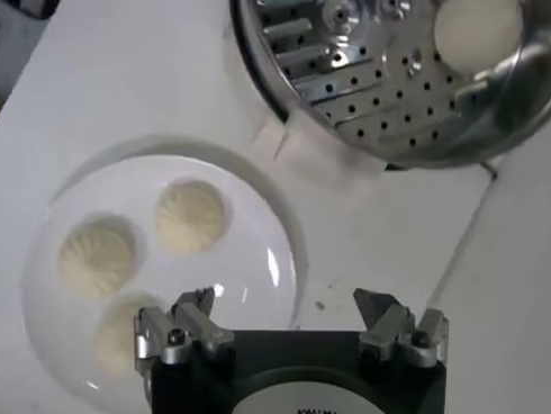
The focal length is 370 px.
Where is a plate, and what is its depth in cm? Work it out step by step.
Location: (245, 267)
Edges: (31, 344), (268, 203)
Apparent size = √((268 - 31)² + (344 - 203)²) = 276 px
Real size ≈ 30.9 cm
Distance from the camera = focal length × real size / apparent size = 370 × 30.9 / 276 = 41.4 cm
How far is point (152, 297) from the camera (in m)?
0.45
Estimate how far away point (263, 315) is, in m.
0.47
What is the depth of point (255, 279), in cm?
46.3
